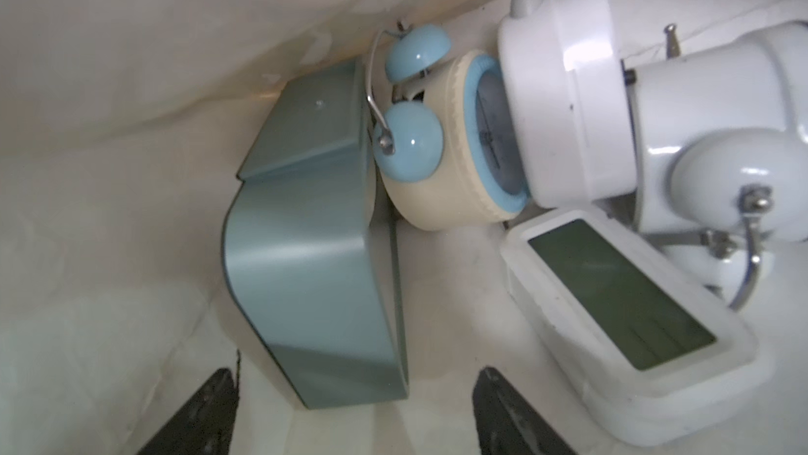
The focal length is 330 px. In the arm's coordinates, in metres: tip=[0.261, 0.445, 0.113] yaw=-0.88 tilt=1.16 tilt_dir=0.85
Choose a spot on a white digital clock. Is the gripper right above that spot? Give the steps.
White digital clock: pixel (618, 314)
Going straight down, the gripper lands at: (401, 418)
Error right in the picture ≈ 0.086 m
Error up in the picture ≈ 0.027 m
Picture right, in the arm's axes = (cos(yaw), sin(yaw)) = (cos(-0.88), sin(-0.88)) = (0.637, -0.771)
Picture up, in the arm's axes = (-sin(yaw), cos(yaw)) = (0.771, 0.637)
Move = error right × picture right + error up × picture up = 0.086 × (0.637, -0.771) + 0.027 × (0.771, 0.637) = (0.076, -0.049) m
Goal = tip + move = (0.261, 0.445) + (0.076, -0.049) = (0.337, 0.396) m
Distance to move = √(0.076² + (-0.049)²) = 0.090 m
Lined up (within 0.02 m)? 0.090 ≥ 0.02, so no
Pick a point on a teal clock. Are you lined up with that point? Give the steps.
Teal clock: pixel (313, 268)
Going straight down, the gripper lands at: (401, 418)
Error right in the picture ≈ -0.004 m
Error up in the picture ≈ 0.024 m
Picture right, in the arm's axes = (cos(yaw), sin(yaw)) = (cos(-0.88), sin(-0.88)) = (0.637, -0.771)
Picture up, in the arm's axes = (-sin(yaw), cos(yaw)) = (0.771, 0.637)
Move = error right × picture right + error up × picture up = -0.004 × (0.637, -0.771) + 0.024 × (0.771, 0.637) = (0.016, 0.018) m
Goal = tip + move = (0.261, 0.445) + (0.016, 0.018) = (0.277, 0.463) m
Distance to move = √(0.016² + 0.018²) = 0.024 m
Lined up (within 0.02 m)? 0.024 ≥ 0.02, so no
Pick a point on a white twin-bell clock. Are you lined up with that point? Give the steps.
White twin-bell clock: pixel (685, 126)
Going straight down, the gripper lands at: (401, 418)
Error right in the picture ≈ 0.125 m
Error up in the picture ≈ 0.081 m
Picture right, in the arm's axes = (cos(yaw), sin(yaw)) = (cos(-0.88), sin(-0.88)) = (0.637, -0.771)
Picture up, in the arm's axes = (-sin(yaw), cos(yaw)) = (0.771, 0.637)
Move = error right × picture right + error up × picture up = 0.125 × (0.637, -0.771) + 0.081 × (0.771, 0.637) = (0.142, -0.045) m
Goal = tip + move = (0.261, 0.445) + (0.142, -0.045) = (0.403, 0.400) m
Distance to move = √(0.142² + (-0.045)²) = 0.149 m
Lined up (within 0.02 m)? 0.149 ≥ 0.02, so no
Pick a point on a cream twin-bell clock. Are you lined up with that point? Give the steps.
Cream twin-bell clock: pixel (446, 177)
Going straight down, the gripper lands at: (401, 418)
Error right in the picture ≈ 0.035 m
Error up in the picture ≈ 0.083 m
Picture right, in the arm's axes = (cos(yaw), sin(yaw)) = (cos(-0.88), sin(-0.88)) = (0.637, -0.771)
Picture up, in the arm's axes = (-sin(yaw), cos(yaw)) = (0.771, 0.637)
Move = error right × picture right + error up × picture up = 0.035 × (0.637, -0.771) + 0.083 × (0.771, 0.637) = (0.086, 0.026) m
Goal = tip + move = (0.261, 0.445) + (0.086, 0.026) = (0.347, 0.471) m
Distance to move = √(0.086² + 0.026²) = 0.090 m
Lined up (within 0.02 m)? 0.090 ≥ 0.02, so no
